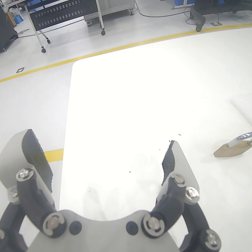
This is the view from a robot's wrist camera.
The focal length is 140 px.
Depth of pixel x=28, y=39 from the viewer? Measure in inches. Reply in plain English.
Pixel x=28, y=39 appears at a camera distance of 119 in.
Camera distance of pixel x=30, y=29? Measure in inches. Reply in plain English.
Pixel x=30, y=29 sits 140 in from the camera.
Give me the range from the camera to the lock @ x=236, y=147. Measure in inches. Reply in plain English.
The lock @ x=236, y=147 has a depth from the camera of 8 in.
Estimate the true distance between pixel x=88, y=3 and the lock @ x=236, y=147. Measure in inches. Reply in plain English.
Pixel x=88, y=3 and the lock @ x=236, y=147 sit about 110 in from each other.
